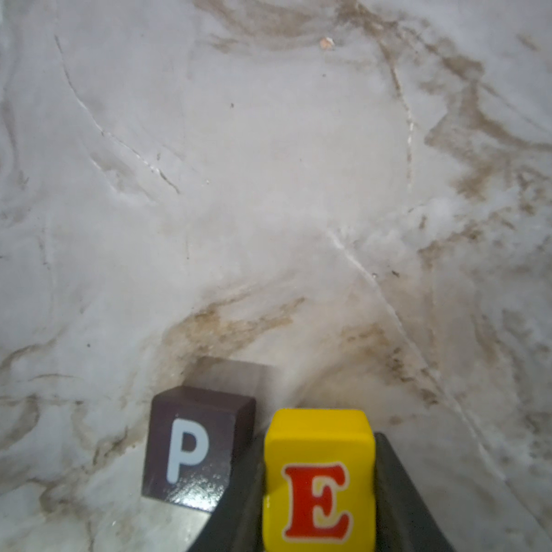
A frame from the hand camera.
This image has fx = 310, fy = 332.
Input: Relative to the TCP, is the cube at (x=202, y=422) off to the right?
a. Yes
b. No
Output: b
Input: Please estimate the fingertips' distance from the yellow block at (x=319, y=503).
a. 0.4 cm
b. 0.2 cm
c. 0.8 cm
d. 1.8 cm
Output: d
